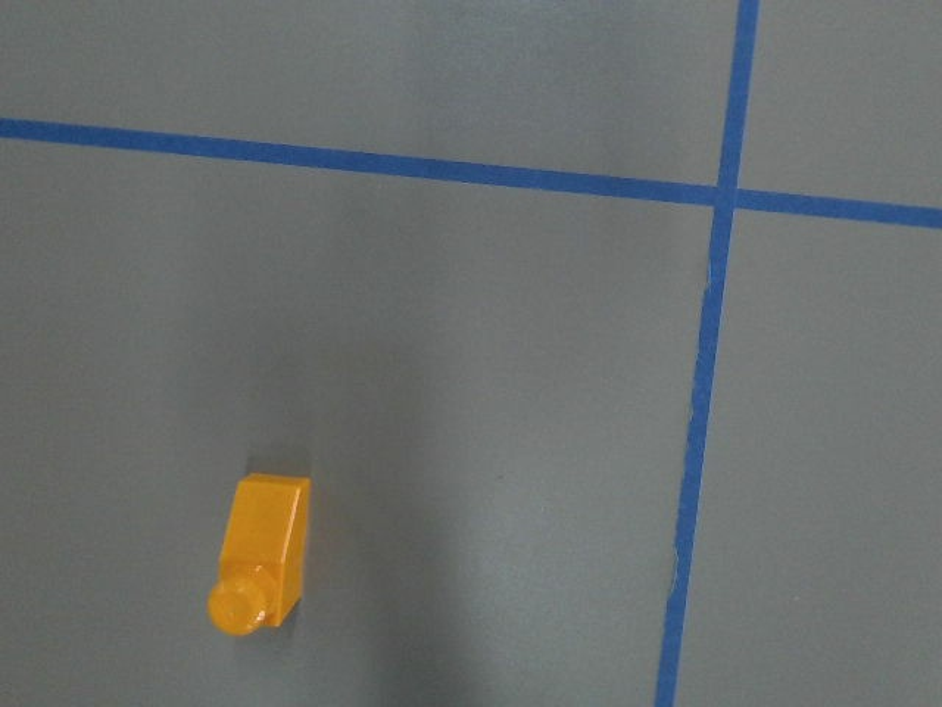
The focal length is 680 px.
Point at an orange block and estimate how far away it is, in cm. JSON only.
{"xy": [256, 592], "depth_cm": 30.5}
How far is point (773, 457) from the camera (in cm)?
35.1
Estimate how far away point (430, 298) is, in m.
0.349
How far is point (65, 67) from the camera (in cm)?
34.6
